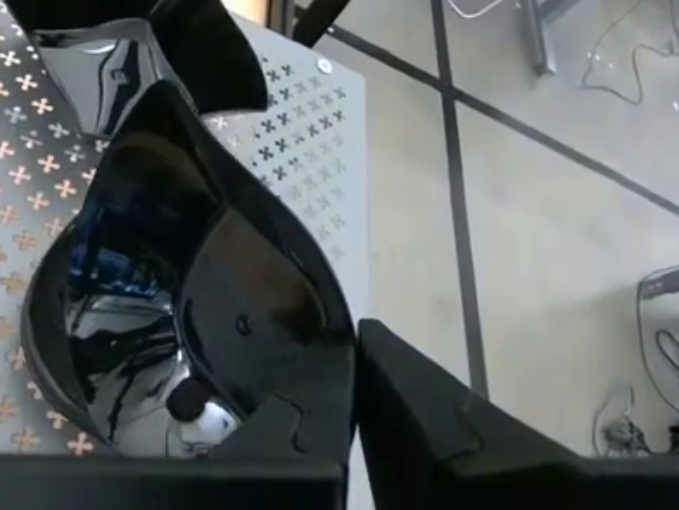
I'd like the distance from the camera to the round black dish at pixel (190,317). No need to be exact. 13cm
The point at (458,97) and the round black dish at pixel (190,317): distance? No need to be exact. 230cm
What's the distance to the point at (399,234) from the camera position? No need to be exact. 179cm
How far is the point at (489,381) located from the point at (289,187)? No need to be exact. 163cm
